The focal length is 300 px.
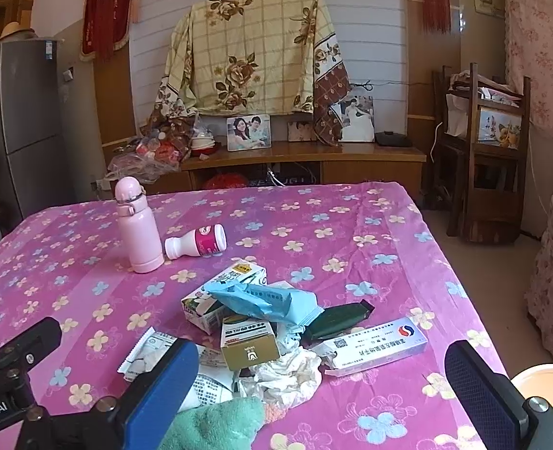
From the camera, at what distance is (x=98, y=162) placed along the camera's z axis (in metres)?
1.938

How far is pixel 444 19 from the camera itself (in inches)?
49.25

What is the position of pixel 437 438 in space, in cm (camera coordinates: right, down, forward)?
(13.6, 18.8, 18.3)

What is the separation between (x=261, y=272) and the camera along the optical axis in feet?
1.339

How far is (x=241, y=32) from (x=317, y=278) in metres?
1.522

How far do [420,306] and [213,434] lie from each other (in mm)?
298

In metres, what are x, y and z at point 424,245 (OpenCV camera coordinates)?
(0.264, 0.034, 0.486)

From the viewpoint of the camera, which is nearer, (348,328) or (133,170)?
(348,328)

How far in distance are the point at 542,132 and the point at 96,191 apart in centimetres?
298.0

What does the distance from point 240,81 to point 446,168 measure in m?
1.262

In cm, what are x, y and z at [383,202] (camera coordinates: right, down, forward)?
(25.5, -5.6, 68.3)

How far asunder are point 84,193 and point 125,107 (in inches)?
32.41

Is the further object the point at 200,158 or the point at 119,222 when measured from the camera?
the point at 200,158

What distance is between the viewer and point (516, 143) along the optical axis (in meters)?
1.104

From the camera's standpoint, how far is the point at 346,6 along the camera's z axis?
1351mm

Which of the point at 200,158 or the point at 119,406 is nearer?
the point at 119,406

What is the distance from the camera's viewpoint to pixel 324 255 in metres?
0.493

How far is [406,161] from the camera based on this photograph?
1391 mm

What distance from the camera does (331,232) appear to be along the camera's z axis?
22.14 inches

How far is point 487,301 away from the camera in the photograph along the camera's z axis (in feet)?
2.919

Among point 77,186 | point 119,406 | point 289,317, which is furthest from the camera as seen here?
point 77,186

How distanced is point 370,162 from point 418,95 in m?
0.584

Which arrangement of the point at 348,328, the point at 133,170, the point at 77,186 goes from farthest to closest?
the point at 77,186 > the point at 133,170 > the point at 348,328
